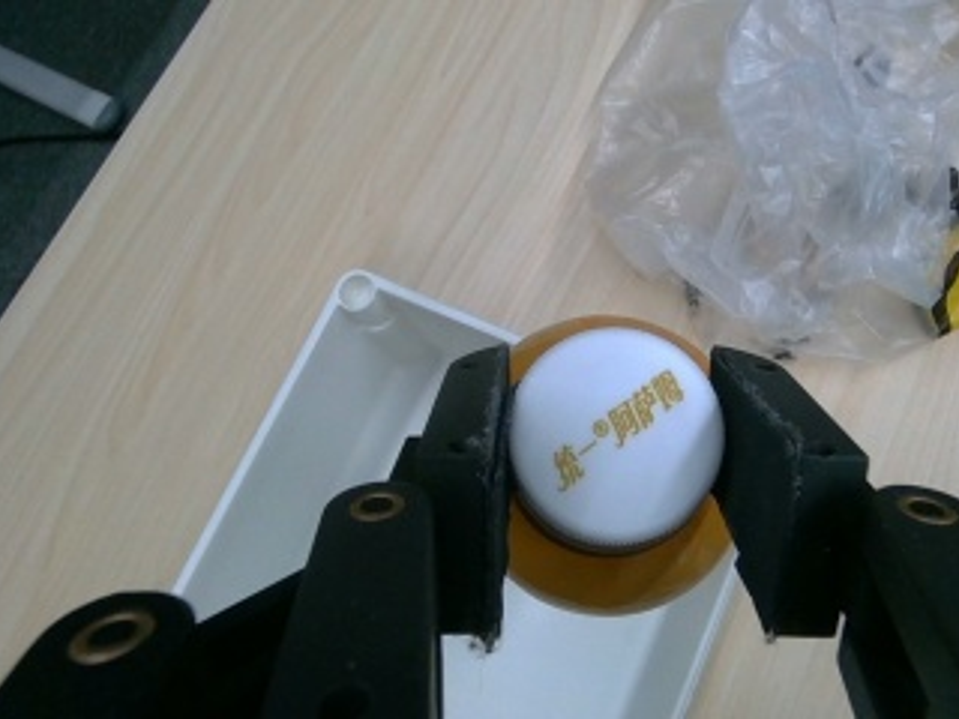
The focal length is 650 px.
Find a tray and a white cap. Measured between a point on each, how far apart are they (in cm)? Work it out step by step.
Tray: pixel (573, 666), depth ≈ 31.6 cm
White cap: pixel (612, 411), depth ≈ 9.1 cm
Gap in the image plane ≈ 14.2 cm
Depth gap = 31.6 - 9.1 = 22.5 cm
Straight-line distance = sqrt(gap in the image plane^2 + depth gap^2) = sqrt(14.2^2 + 22.5^2) = 26.6 cm
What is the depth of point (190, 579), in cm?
26.5
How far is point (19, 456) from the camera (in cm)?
37.3
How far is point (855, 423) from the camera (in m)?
0.328
